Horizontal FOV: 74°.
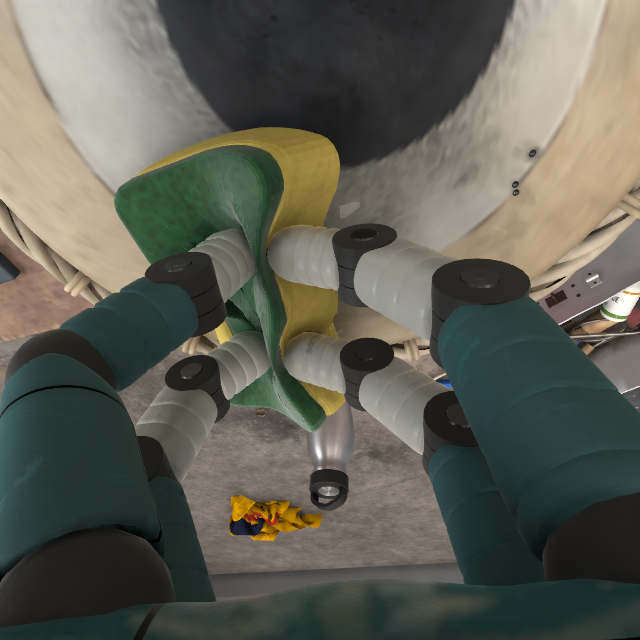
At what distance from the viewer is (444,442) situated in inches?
3.75

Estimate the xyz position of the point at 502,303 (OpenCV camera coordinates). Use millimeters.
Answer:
(31, -3, 73)

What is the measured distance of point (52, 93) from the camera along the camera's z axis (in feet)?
0.43

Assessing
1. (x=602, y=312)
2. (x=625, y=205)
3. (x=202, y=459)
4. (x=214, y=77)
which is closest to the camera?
(x=214, y=77)

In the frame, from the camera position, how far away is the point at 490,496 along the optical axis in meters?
0.08

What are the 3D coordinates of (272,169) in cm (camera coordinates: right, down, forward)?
(-1.1, -3.6, 10.1)

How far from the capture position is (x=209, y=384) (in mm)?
124

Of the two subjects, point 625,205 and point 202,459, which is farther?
point 202,459

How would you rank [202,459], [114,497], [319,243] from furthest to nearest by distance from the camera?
[202,459], [319,243], [114,497]

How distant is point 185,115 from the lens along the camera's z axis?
0.440 ft

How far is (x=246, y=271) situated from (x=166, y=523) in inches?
2.50

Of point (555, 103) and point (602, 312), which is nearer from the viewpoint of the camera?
point (555, 103)

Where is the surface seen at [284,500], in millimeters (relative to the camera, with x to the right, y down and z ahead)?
(-106, 537, 1258)

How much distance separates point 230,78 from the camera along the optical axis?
12.8 centimetres

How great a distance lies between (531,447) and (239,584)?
2081 mm

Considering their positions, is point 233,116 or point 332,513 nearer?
point 233,116

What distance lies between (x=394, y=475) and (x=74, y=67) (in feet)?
3.71

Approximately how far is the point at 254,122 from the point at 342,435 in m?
0.58

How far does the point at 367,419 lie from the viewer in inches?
36.66

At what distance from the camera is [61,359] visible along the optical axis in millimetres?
73

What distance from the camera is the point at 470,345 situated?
67 mm

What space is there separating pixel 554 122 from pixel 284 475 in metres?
1.13

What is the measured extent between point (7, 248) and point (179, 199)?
2.226ft
